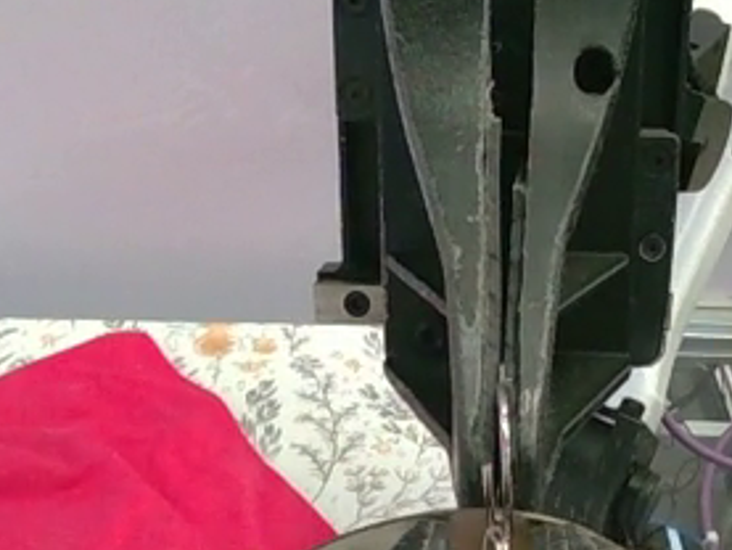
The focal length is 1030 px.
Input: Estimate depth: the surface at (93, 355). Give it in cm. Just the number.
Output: 76.4
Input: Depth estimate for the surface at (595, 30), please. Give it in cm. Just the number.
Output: 18.3
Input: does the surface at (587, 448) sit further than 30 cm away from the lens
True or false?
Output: true
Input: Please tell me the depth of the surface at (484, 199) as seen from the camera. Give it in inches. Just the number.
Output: 6.8
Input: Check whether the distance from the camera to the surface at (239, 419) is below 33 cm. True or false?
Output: false
